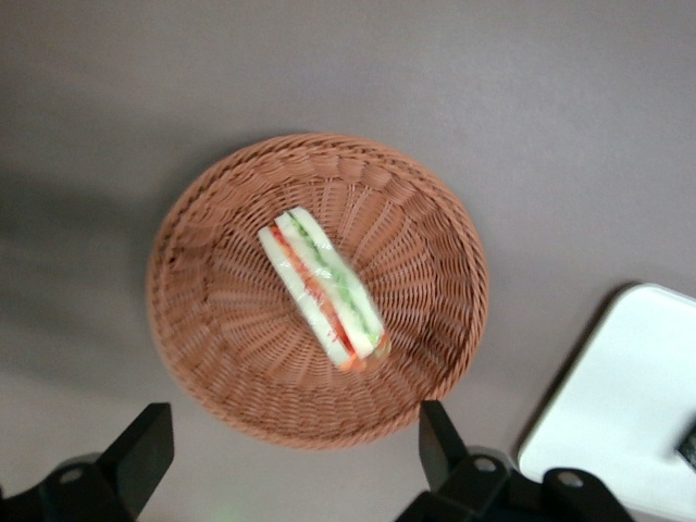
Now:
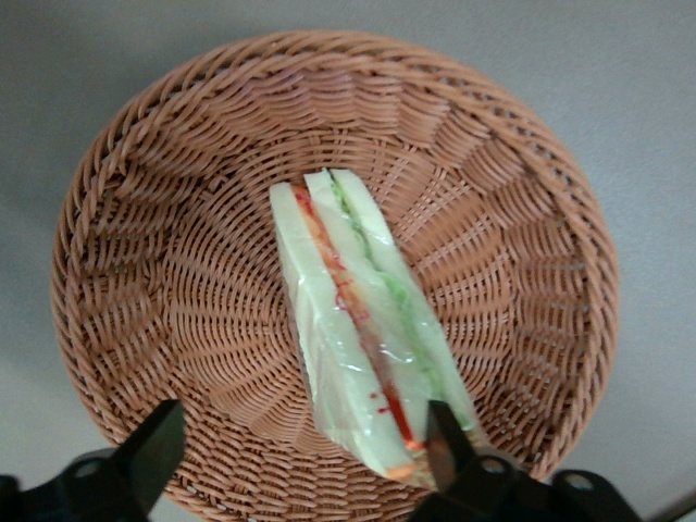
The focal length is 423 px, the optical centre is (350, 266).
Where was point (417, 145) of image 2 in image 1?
[331, 177]
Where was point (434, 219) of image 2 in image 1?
[358, 214]
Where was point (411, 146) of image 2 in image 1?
[329, 178]
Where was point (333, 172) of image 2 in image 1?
[290, 211]
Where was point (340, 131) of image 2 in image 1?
[285, 185]
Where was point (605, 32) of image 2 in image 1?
[410, 78]
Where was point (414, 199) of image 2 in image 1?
[343, 208]
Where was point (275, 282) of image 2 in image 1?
[280, 287]
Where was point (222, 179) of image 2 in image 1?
[227, 238]
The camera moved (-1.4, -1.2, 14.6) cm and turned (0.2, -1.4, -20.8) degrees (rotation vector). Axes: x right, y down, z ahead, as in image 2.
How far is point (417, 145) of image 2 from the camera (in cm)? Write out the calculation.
Same point in image 1: (331, 177)
Lens distortion: small
Corrected for the turn = (331, 177) rotated by (-0.2, 1.4, 20.8) degrees = (374, 179)
Parallax in x = 374 - 417 = -43 px
Pixels from centre = 374 - 350 = 24 px
Depth = (focal length × move right - pixels from centre × move ahead) / parallax = (423 × (-1.4) - 24 × 14.6) / (-43) = (-592.2 - 350.4) / (-43) = -942.6 / (-43) = 21.9 cm
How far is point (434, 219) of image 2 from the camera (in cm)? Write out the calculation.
Same point in image 1: (358, 214)
Lens distortion: small
Corrected for the turn = (358, 214) rotated by (-0.2, 1.4, 20.8) degrees = (386, 223)
Parallax in x = 386 - 434 = -48 px
Pixels from centre = 386 - 350 = 36 px
Depth = (focal length × move right - pixels from centre × move ahead) / parallax = (423 × (-1.4) - 36 × 14.6) / (-48) = (-592.2 - 525.6) / (-48) = -1117.8 / (-48) = 23.3 cm
